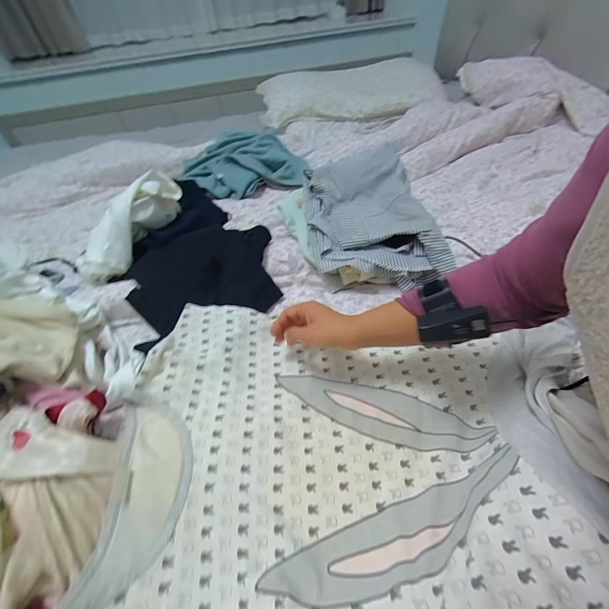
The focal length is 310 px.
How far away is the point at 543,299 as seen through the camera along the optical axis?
0.302 metres

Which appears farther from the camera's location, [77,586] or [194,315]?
[194,315]

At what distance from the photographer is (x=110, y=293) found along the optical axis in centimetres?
58.7

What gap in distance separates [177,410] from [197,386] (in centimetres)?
4.0

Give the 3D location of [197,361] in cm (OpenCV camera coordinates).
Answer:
(-16.4, 8.8, 47.6)

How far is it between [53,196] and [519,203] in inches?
49.40

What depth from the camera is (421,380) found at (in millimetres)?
460

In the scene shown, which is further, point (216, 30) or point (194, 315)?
point (216, 30)

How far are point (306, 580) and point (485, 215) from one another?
787mm

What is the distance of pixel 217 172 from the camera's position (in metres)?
0.870

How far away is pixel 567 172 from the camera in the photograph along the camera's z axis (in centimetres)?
79.2

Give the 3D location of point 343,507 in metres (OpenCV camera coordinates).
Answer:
(0.045, 0.233, 0.357)

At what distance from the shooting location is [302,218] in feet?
2.316

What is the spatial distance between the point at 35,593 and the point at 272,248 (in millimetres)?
574

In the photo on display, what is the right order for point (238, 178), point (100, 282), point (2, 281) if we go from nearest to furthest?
point (2, 281), point (100, 282), point (238, 178)

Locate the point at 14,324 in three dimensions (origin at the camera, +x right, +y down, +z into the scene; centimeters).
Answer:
(-40.3, 2.8, 43.1)

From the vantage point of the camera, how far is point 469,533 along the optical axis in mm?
286

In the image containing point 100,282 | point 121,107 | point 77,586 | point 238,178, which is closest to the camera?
point 77,586

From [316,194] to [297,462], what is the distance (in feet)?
1.684

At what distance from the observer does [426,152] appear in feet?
2.984

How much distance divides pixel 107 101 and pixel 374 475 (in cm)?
237.5

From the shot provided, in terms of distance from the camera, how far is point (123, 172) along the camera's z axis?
916 mm

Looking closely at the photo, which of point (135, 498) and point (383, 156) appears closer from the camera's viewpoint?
point (135, 498)
